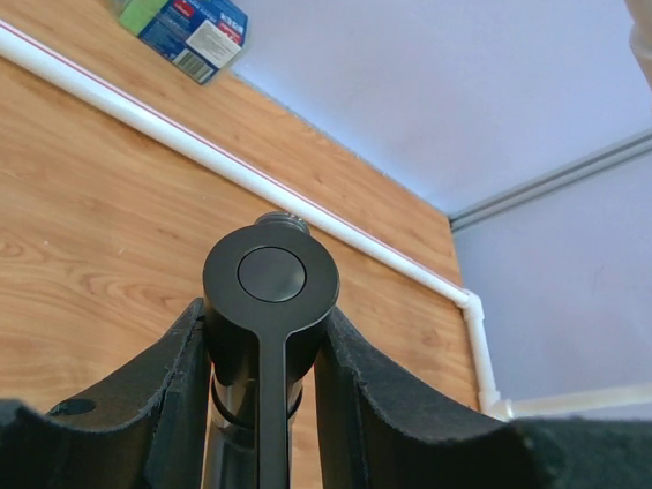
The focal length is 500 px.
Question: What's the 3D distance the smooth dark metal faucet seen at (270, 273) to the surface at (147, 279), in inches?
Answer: approximately 13.7 in

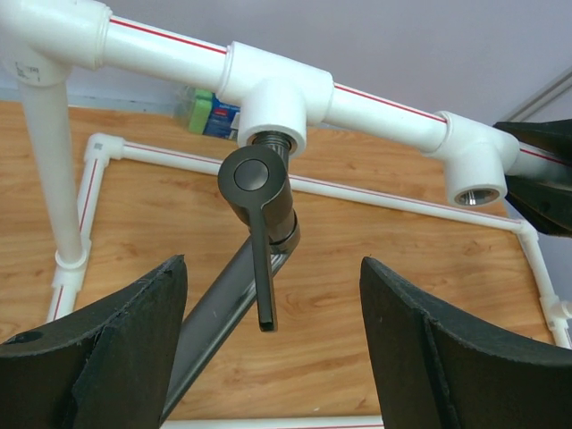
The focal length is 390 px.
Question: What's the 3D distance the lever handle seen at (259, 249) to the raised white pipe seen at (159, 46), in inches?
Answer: approximately 4.8 in

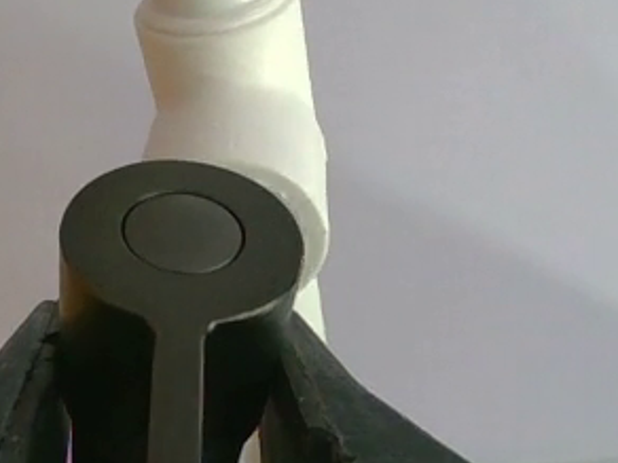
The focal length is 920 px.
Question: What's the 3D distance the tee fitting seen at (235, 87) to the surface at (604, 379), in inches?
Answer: approximately 32.0 in

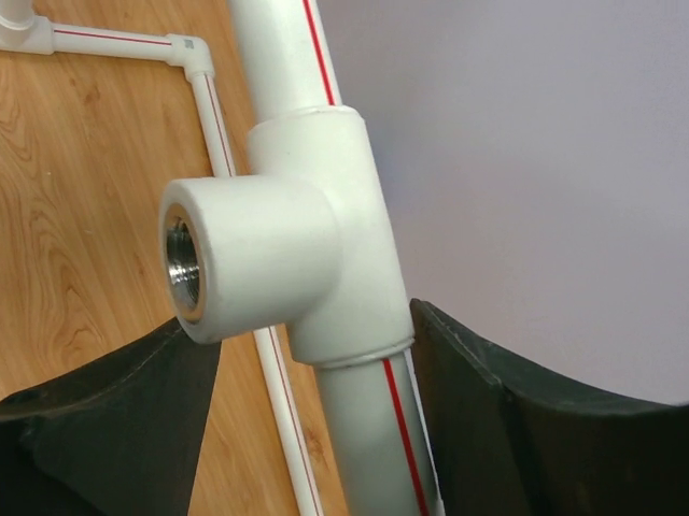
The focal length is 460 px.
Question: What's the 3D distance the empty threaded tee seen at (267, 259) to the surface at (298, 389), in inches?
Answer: approximately 19.0 in

